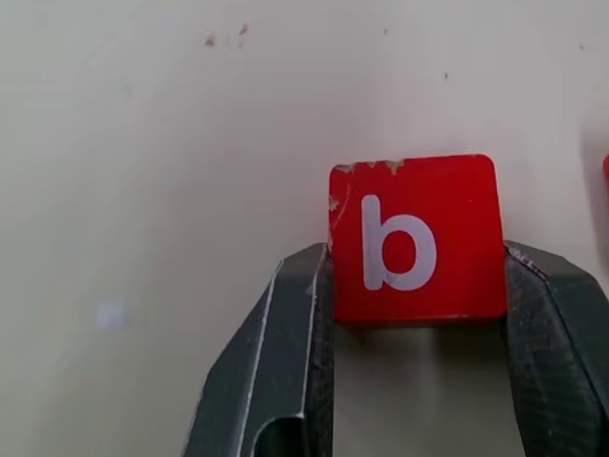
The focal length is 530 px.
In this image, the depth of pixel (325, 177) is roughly 11.9 centimetres.
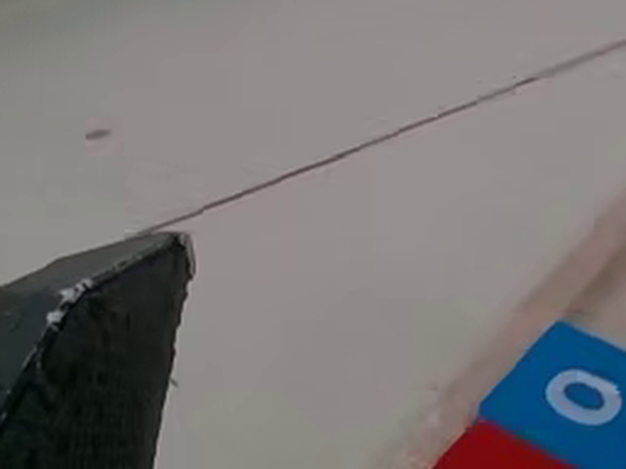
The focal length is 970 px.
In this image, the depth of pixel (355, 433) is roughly 16.8 centimetres.
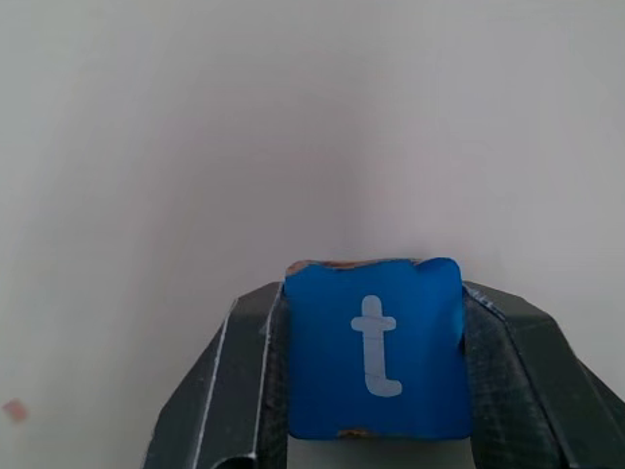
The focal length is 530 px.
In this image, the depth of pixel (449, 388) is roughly 8.9 centimetres.
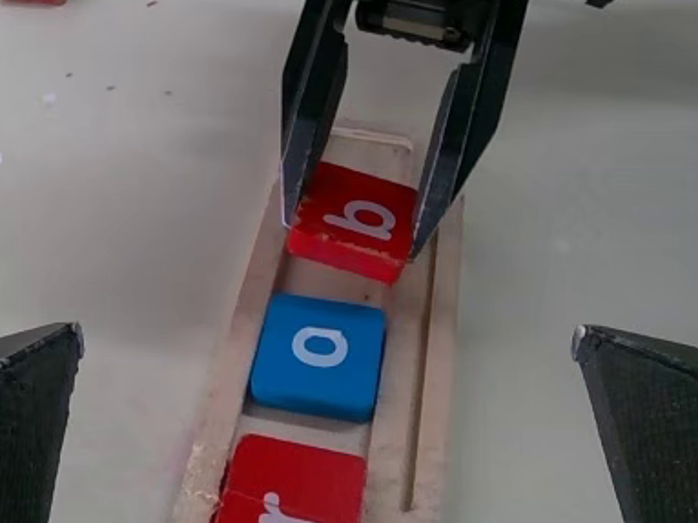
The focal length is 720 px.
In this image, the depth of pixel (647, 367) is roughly 9.1 centimetres.
